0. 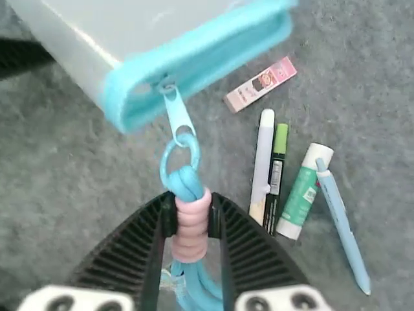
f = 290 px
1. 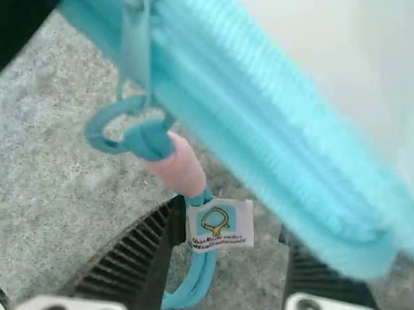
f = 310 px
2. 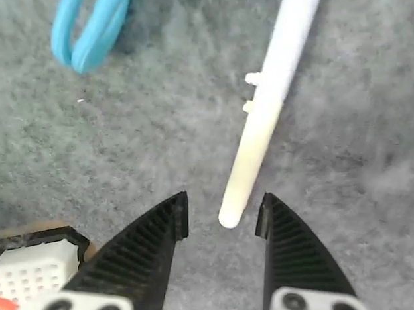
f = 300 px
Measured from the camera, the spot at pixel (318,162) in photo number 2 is 14.2 cm away.
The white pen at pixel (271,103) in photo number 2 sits 12.2 cm from the camera.
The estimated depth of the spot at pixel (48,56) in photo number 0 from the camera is 14.3 cm.
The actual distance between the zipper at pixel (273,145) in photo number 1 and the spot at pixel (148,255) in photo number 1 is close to 5.3 cm.
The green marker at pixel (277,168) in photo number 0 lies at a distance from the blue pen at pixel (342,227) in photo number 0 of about 7.4 cm.
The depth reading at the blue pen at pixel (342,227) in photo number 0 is 25.0 cm.
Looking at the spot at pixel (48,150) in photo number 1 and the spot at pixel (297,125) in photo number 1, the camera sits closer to the spot at pixel (297,125) in photo number 1.
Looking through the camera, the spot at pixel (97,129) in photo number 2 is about 14.6 cm away.
